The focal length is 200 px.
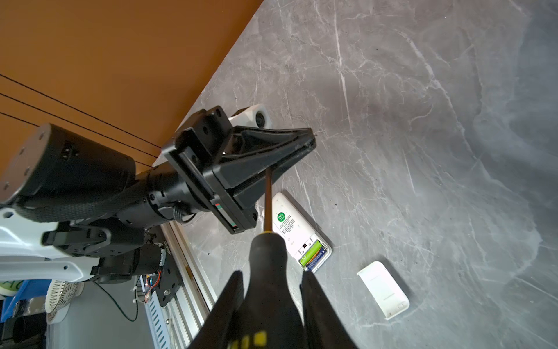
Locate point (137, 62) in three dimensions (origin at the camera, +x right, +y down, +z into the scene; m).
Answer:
(-0.364, -0.267, 0.527)

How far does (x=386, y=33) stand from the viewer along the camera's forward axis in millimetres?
369

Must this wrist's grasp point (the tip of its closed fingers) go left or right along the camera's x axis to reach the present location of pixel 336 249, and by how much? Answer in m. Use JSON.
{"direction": "right", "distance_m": 0.097}

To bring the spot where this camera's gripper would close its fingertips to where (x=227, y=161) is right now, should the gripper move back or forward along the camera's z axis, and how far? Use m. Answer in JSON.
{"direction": "forward", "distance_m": 0.059}

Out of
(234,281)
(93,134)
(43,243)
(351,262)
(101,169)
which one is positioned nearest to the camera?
(234,281)

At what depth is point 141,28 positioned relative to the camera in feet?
1.637

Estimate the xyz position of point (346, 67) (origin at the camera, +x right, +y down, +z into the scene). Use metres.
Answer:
(0.147, -0.187, 0.388)

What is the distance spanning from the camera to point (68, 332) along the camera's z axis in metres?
0.587

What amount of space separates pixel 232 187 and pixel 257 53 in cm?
50.8

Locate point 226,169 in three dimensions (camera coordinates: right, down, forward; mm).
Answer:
(-34, 0, 147)

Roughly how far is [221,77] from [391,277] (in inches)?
24.10

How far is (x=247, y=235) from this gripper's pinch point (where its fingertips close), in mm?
299

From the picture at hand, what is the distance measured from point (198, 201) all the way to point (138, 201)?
0.061 meters

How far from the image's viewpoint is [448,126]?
274 millimetres

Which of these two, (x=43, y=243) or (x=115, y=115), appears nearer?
(x=43, y=243)

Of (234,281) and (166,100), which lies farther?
(166,100)

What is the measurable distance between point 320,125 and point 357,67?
128 millimetres

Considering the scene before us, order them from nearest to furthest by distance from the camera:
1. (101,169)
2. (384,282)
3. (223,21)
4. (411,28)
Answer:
(101,169) → (384,282) → (411,28) → (223,21)

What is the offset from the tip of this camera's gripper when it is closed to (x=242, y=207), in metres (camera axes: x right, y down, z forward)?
(-0.025, -0.019, 0.075)

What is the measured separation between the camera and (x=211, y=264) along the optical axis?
405 millimetres

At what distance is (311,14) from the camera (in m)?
0.488

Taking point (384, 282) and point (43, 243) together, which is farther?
point (384, 282)

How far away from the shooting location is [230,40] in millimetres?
637

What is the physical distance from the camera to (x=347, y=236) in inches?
11.56

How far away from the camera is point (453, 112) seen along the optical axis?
0.277m

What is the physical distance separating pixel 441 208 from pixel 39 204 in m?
0.393

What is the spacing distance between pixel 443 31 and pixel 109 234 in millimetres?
533
